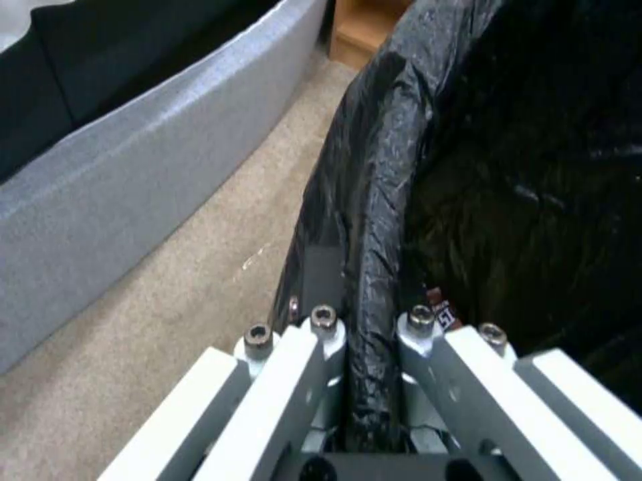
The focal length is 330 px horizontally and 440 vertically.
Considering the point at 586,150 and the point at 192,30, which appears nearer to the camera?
the point at 586,150

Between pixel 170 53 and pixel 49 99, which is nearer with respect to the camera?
pixel 49 99

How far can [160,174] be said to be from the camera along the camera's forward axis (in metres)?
0.474

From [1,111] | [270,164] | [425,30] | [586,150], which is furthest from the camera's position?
[270,164]

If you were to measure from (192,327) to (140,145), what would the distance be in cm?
20.3

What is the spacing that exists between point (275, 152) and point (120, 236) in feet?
1.079

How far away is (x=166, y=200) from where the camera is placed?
50.5 cm

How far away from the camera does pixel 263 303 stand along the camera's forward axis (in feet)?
1.692

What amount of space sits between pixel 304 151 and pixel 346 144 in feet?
1.903

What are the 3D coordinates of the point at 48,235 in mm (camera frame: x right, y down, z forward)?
(-315, -4, 372)

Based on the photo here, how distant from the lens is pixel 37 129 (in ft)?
1.123

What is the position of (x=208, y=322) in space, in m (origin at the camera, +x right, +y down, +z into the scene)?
(-0.168, 0.093, 0.488)

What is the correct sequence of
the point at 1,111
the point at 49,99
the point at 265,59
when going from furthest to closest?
the point at 265,59 → the point at 49,99 → the point at 1,111

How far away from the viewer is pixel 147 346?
0.457m

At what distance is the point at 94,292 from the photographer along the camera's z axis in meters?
0.463

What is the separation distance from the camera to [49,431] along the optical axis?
1.274 feet

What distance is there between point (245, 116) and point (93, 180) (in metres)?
0.276

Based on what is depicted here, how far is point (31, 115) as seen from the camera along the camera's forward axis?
1.084 ft

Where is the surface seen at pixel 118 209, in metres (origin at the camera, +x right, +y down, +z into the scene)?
(-0.273, -0.031, 0.436)

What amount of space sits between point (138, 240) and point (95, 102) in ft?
0.536

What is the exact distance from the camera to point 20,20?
10.70 inches

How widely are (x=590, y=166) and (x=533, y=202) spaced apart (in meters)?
0.035

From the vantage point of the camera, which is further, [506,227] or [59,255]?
[59,255]
